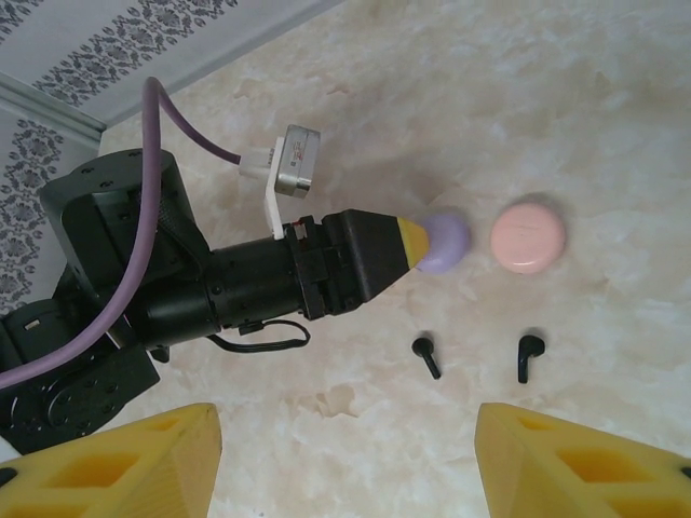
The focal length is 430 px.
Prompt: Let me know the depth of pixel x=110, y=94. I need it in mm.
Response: 699 millimetres

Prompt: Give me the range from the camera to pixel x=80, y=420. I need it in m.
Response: 0.222 metres

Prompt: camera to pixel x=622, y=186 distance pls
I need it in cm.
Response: 27.8 centimetres

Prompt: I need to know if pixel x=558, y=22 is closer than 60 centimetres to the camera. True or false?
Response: true

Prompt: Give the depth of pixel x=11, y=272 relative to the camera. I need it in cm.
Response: 66.6 centimetres

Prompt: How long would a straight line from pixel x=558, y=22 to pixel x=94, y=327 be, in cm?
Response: 38.0 centimetres

